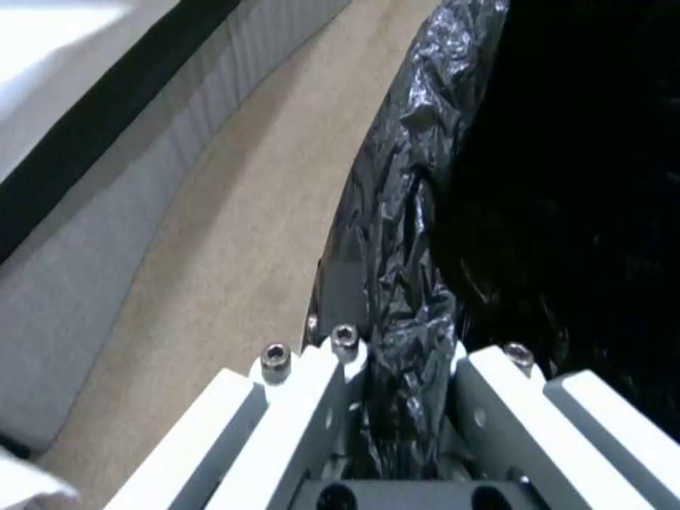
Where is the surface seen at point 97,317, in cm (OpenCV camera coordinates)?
(-34.0, 6.7, 47.7)

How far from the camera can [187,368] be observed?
0.506m

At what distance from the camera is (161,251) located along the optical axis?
1.973ft

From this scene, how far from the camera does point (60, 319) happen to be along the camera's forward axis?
422 mm

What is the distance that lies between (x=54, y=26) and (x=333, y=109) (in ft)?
1.824

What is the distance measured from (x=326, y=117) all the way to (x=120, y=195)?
1.454 feet

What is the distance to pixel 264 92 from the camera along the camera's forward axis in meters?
0.830

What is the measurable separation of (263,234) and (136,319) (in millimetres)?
228

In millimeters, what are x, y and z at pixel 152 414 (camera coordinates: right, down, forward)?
(-262, 168, 475)

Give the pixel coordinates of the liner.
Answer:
(404, 283)

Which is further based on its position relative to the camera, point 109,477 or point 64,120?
point 109,477

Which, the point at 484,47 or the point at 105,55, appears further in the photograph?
the point at 105,55

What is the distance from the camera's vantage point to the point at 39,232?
38.7 centimetres

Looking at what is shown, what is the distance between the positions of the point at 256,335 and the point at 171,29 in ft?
1.158

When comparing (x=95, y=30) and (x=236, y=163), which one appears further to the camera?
(x=236, y=163)

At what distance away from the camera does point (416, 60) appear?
130 millimetres

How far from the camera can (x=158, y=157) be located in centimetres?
58.0

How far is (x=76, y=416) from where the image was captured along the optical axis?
46.7 centimetres
